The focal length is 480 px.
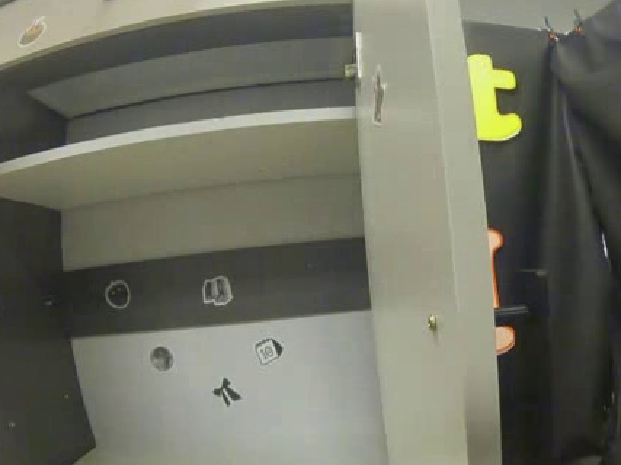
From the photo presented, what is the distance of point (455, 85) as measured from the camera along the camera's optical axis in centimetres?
17.6

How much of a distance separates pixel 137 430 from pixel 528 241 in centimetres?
86.9

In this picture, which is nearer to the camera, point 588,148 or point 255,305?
point 255,305

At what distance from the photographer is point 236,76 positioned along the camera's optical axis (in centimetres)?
66.0

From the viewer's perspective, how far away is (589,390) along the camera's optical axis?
2.709 ft

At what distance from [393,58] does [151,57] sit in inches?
16.74

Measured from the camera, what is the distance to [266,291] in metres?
0.684

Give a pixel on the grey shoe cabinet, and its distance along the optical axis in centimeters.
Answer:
(189,154), 51.0 centimeters

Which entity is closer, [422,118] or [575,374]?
[422,118]

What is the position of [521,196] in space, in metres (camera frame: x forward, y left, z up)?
(0.953, -0.452, 0.102)

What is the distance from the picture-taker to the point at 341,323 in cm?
67.0

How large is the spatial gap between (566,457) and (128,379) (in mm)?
907

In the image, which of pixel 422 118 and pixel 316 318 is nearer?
pixel 422 118

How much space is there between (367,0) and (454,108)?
0.809 feet

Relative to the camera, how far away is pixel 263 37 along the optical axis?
53.4cm

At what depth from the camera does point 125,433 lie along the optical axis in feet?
2.144

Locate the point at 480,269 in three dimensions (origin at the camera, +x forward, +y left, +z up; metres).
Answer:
(0.165, -0.063, -0.015)

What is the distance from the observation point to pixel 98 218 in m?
0.716
